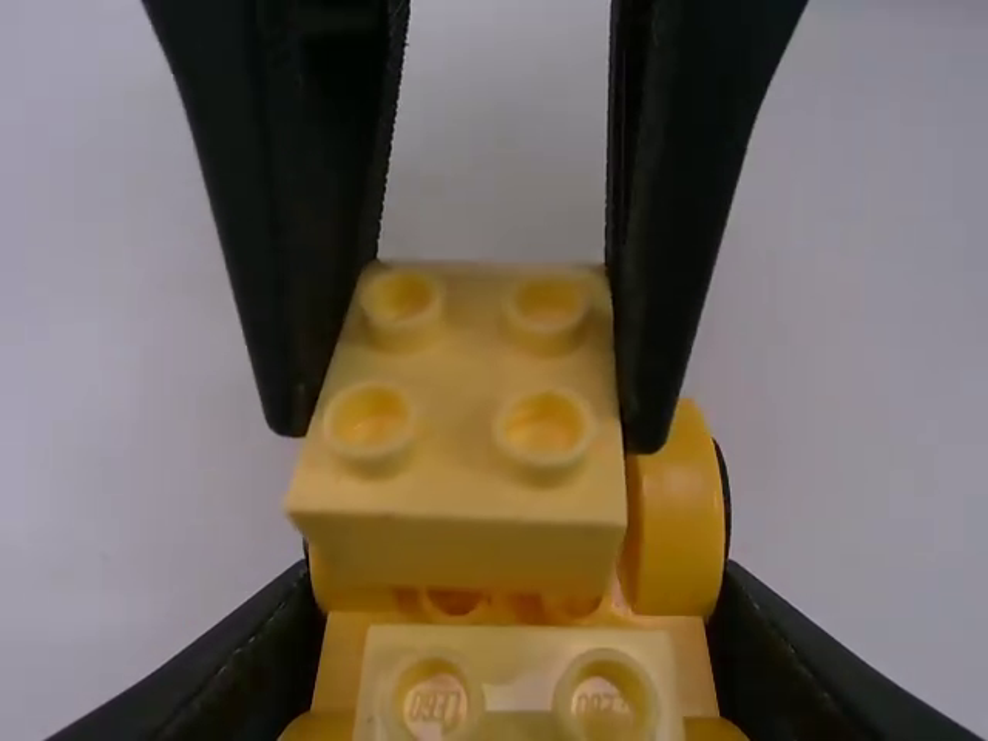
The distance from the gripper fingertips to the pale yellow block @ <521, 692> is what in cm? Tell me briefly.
The pale yellow block @ <521, 692> sits 4 centimetres from the gripper's fingertips.
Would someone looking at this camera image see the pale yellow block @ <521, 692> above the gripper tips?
No.
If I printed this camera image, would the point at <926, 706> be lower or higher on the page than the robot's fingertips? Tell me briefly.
The point at <926, 706> is lower in the camera image.
